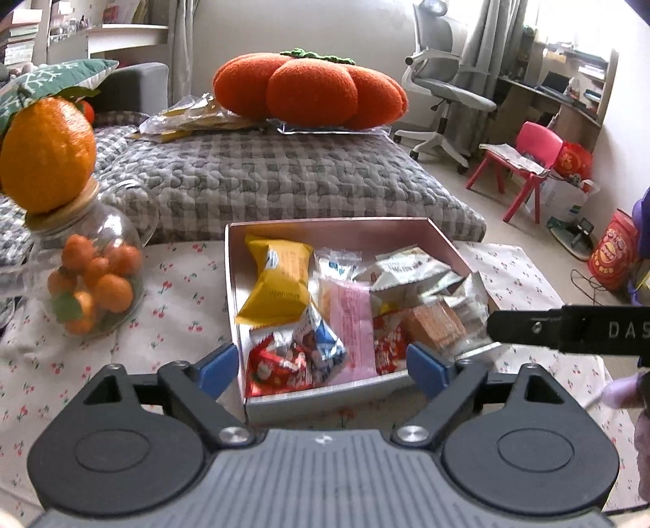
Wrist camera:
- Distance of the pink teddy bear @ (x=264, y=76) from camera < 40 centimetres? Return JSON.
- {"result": null}
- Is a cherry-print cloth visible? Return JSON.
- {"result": true}
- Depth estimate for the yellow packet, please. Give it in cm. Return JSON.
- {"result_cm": 25.1}
